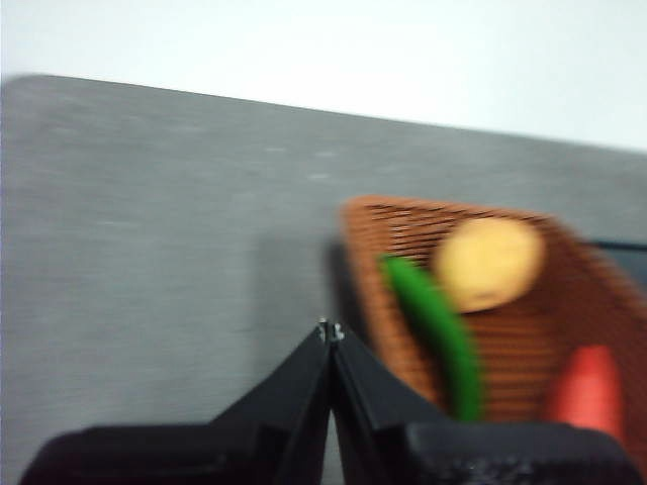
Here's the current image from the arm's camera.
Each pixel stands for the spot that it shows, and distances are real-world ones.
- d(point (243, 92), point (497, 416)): 60.3 cm.
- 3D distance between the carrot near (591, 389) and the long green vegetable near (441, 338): 8.9 cm.
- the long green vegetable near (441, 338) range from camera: 27.6 cm.
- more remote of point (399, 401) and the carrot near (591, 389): The carrot near (591, 389).
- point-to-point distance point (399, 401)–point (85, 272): 29.8 cm.
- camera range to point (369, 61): 72.1 cm.
